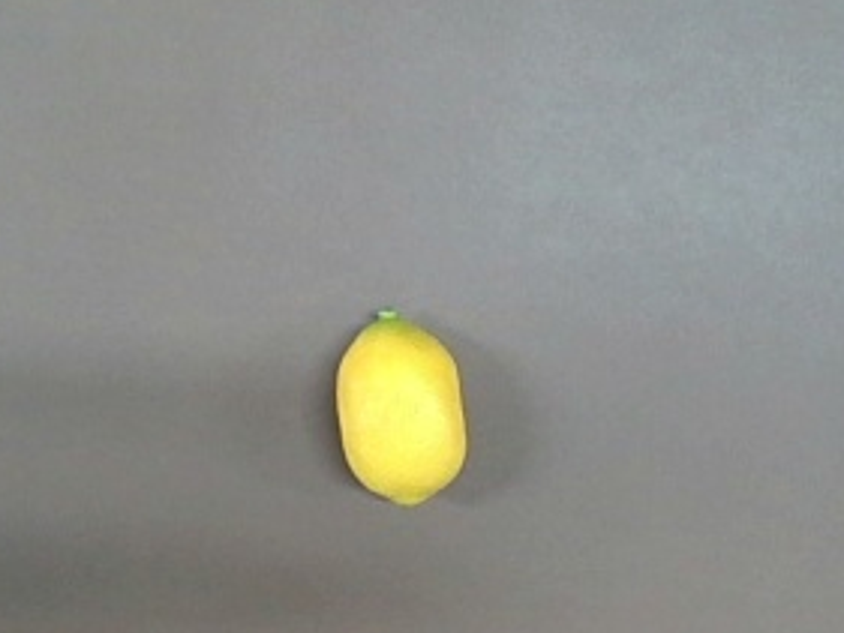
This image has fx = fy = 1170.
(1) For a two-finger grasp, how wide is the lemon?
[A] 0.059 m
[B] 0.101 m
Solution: A
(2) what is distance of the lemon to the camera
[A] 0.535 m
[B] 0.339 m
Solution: A
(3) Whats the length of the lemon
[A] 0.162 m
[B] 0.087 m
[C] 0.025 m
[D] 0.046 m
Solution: B
